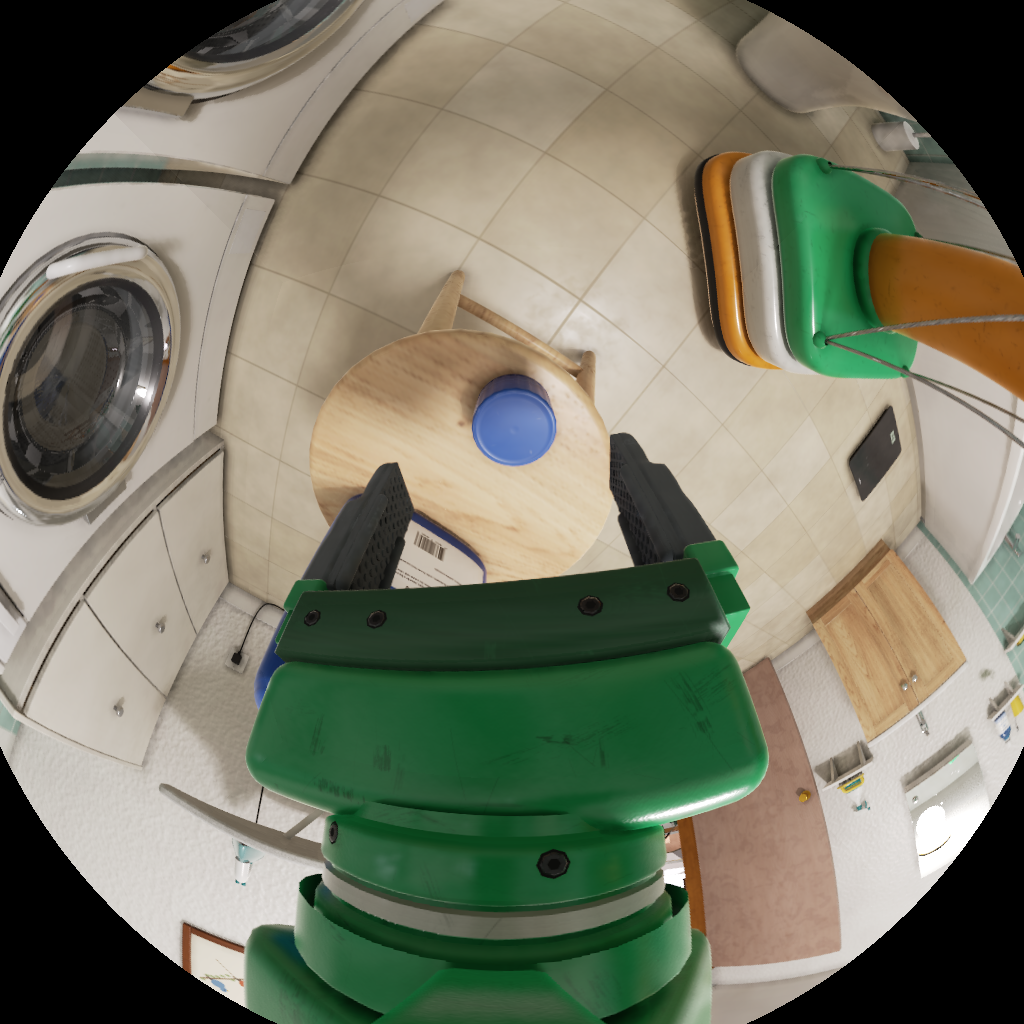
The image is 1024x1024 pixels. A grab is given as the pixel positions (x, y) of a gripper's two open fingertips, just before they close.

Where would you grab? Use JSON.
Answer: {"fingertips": [[462, 413], [566, 412]]}

